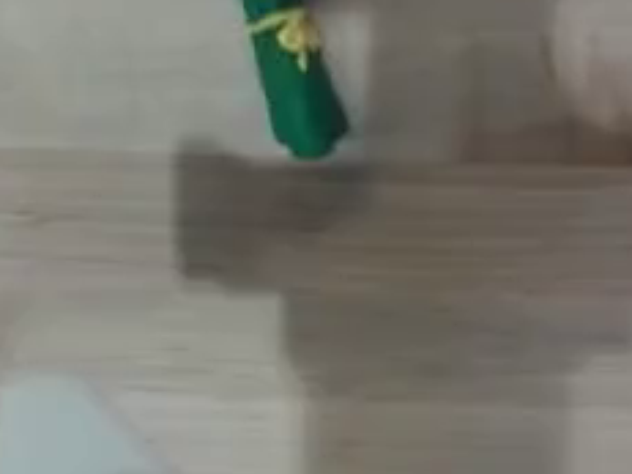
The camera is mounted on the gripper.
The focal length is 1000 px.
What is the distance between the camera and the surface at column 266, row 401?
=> 37.2 centimetres
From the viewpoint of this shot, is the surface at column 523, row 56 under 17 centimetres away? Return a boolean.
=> false
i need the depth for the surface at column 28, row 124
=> 36.6 centimetres
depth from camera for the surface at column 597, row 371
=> 37.2 centimetres
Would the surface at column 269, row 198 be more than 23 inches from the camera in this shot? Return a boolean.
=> false
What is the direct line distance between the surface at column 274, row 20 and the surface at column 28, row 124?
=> 9.9 centimetres
